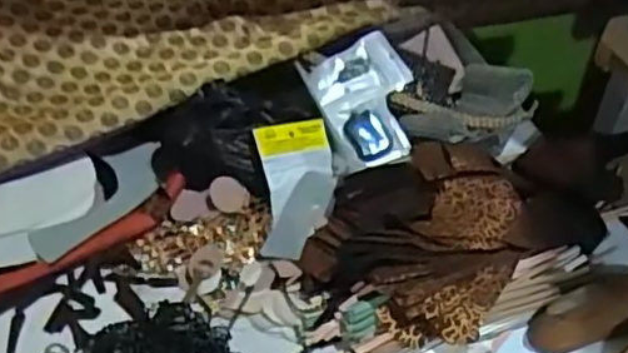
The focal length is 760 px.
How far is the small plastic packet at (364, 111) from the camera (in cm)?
79.7
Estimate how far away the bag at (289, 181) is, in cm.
72.4
